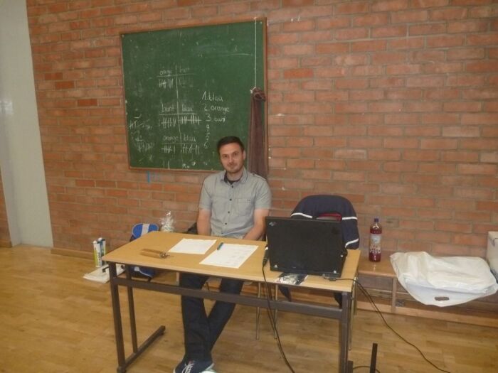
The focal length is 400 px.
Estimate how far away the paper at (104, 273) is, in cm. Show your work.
Edge pixels: (90, 281), (121, 265)
Physical size ≈ 32.4 cm
Size in the image = sqrt((121 - 90)^2 + (281 - 265)^2) = 35 px
Distance from the camera = focal length * physical size / size in the image = 400 * 32.4 / 35 = 370.3 cm
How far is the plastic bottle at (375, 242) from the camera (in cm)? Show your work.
Edge pixels: (376, 217), (374, 262)
Physical size ≈ 32.1 cm
Size in the image = sqrt((376 - 374)^2 + (262 - 217)^2) = 45 px
Distance from the camera = focal length * physical size / size in the image = 400 * 32.1 / 45 = 285.3 cm
